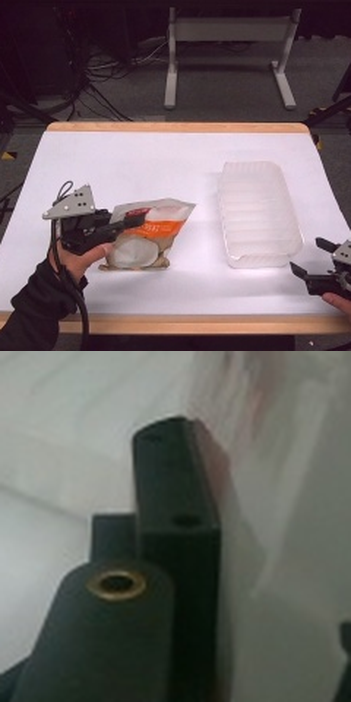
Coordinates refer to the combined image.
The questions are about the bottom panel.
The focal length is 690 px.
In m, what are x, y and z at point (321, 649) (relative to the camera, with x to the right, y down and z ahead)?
(0.014, 0.012, 0.068)

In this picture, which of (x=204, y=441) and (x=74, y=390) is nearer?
(x=204, y=441)

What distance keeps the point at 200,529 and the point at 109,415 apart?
1.145ft

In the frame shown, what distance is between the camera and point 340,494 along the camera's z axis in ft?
0.212

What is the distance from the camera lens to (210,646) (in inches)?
3.37

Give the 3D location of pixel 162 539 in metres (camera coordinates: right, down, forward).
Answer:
(-0.002, 0.001, 0.084)

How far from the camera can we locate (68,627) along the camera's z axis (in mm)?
68

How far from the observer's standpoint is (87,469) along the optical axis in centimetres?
32.5

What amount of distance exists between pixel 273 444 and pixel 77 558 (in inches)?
10.46

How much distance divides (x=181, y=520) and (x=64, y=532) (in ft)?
0.873

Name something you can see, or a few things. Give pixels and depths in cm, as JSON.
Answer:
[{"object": "bin", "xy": [48, 368], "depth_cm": 41.7}]

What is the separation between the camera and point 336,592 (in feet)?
0.219

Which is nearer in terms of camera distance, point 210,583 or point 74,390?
point 210,583

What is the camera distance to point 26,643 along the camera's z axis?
29.0cm

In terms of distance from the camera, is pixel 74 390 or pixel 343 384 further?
pixel 74 390

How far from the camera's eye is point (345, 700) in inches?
2.56

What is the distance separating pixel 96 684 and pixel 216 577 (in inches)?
1.09

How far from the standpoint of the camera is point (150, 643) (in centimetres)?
6.6
